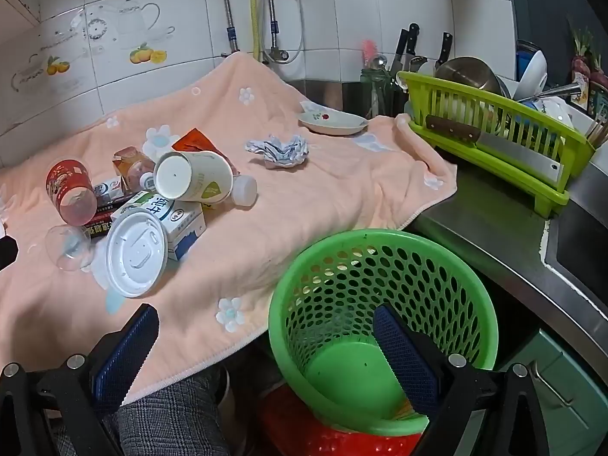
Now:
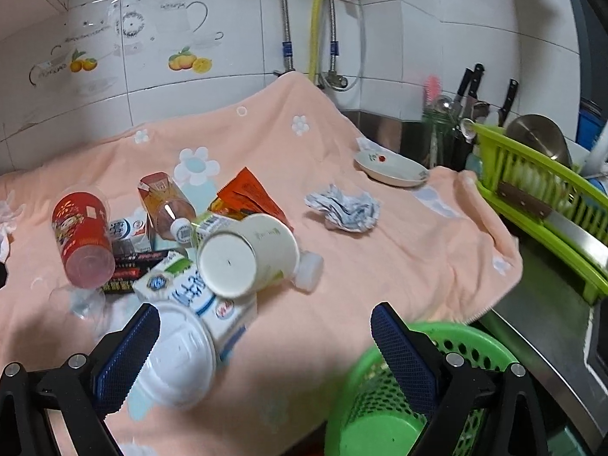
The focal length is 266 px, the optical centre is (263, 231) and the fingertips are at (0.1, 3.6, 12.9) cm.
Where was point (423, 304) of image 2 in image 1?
[350, 211]
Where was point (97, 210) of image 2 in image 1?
[82, 169]
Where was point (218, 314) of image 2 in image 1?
[172, 219]
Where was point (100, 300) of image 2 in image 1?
[86, 241]
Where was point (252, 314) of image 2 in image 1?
[201, 223]
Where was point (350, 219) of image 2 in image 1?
[283, 156]
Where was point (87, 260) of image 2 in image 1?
[76, 200]
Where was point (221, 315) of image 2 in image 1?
[173, 219]
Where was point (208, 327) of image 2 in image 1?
[164, 226]
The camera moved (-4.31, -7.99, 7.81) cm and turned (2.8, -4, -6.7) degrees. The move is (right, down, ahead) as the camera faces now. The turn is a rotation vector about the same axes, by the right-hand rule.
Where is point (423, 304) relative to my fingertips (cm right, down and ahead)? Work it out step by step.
In image 1: (350, 211)
Lens distortion: too large to triangulate
Depth ≈ 25.9 cm
Right of the camera ≈ 18.6 cm
Down from the camera ≈ 8.5 cm
From the fingertips = (right, down, depth) − fingertips = (18.6, 8.5, 25.9) − (0.1, 3.6, 12.9) = (18.5, 4.9, 13.0) cm
Between the fingers? no
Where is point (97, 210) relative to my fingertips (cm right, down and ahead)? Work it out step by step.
In image 1: (82, 169)
Lens distortion: too large to triangulate
Depth ≈ 26.2 cm
Right of the camera ≈ -19.1 cm
Down from the camera ≈ -2.4 cm
From the fingertips = (right, down, depth) − fingertips = (-19.1, -2.4, 26.2) − (0.1, 3.6, 12.9) = (-19.2, -6.0, 13.3) cm
Between the fingers? no
